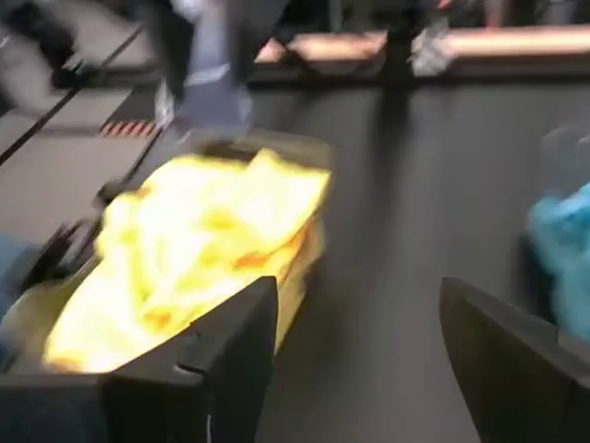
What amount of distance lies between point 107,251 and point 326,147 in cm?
32.8

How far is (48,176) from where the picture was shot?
1.897 metres

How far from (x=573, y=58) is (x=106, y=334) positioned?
0.757 m

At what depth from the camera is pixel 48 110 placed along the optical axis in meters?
2.358

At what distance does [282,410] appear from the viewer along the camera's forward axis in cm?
32.2

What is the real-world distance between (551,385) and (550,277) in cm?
37.1

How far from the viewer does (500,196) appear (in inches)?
17.75

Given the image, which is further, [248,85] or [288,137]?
[248,85]

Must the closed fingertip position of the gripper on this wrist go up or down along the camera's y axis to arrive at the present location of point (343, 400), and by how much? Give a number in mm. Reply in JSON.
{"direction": "down", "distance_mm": 127}

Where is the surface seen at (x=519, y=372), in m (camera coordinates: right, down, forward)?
(0.041, 0.027, 0.068)

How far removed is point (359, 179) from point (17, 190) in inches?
74.17

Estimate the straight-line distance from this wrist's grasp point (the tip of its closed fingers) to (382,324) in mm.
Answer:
271

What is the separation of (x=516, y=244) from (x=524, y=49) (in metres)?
0.431

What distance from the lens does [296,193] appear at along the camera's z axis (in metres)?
0.361

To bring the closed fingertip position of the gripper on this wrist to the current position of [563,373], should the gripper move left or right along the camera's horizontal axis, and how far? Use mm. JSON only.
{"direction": "right", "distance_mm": 22}

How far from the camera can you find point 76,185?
71.67 inches

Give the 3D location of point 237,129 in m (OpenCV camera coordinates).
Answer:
(-0.081, -0.132, 0.581)

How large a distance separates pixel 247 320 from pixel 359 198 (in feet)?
1.364

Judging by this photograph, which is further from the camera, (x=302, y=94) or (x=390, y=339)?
(x=302, y=94)

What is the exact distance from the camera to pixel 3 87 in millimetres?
2376

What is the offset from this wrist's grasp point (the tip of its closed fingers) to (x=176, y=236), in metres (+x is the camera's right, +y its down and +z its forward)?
(-0.103, -0.008, 0.183)

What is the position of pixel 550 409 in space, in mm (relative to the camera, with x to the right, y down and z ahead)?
(41, 30, 60)

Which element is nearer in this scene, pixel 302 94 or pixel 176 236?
pixel 176 236

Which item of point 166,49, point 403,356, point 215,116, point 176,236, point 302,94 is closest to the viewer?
point 166,49

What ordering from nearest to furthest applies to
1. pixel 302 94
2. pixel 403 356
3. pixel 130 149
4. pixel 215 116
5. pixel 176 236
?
pixel 176 236 < pixel 403 356 < pixel 215 116 < pixel 302 94 < pixel 130 149

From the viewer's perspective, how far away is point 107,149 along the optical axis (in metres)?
1.986

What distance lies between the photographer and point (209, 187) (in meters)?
0.335
